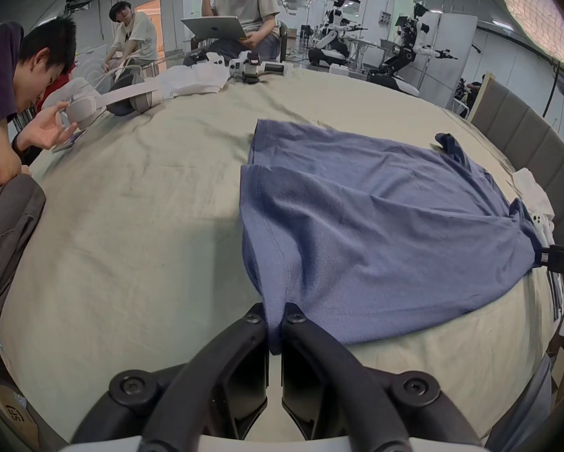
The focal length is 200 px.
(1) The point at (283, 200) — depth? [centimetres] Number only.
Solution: 16.6
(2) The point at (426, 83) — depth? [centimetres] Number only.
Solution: 205.3
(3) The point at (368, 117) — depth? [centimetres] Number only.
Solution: 40.8
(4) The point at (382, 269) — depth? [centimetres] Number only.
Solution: 17.4
